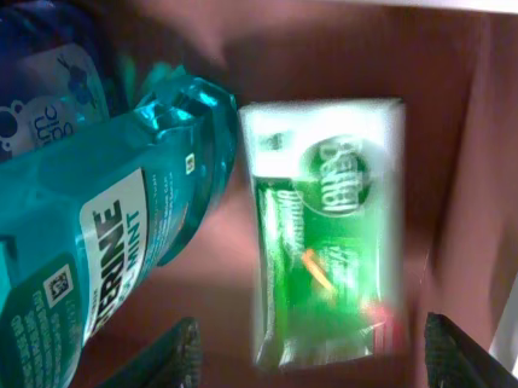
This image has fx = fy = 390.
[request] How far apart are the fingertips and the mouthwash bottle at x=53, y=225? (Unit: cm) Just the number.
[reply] 5.9
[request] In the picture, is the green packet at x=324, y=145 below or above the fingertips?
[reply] above
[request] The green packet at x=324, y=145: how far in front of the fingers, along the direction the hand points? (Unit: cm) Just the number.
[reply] 5.7
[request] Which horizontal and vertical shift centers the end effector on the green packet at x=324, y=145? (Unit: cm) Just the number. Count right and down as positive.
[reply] 0.7, -3.1
